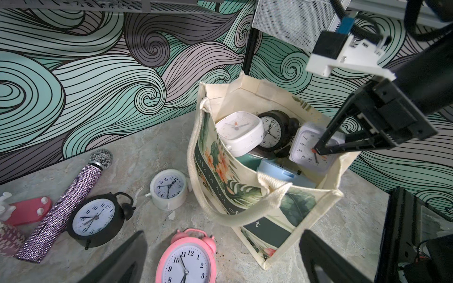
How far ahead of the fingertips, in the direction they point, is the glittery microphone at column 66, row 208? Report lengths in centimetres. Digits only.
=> 17.6
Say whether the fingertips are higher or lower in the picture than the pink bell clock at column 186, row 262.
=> higher
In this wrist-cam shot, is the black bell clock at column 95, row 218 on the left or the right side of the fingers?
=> left
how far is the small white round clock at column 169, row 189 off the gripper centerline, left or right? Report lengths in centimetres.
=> 13.1 to the left
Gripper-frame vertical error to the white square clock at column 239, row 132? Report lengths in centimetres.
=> 3.7 down
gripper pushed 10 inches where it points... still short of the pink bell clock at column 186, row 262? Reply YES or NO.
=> NO
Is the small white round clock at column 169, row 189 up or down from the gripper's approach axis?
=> down
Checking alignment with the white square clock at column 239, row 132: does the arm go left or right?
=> right
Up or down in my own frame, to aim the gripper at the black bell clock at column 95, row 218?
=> down
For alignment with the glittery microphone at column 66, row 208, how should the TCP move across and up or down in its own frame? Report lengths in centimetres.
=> 32.7 to the left, then 17.1 down
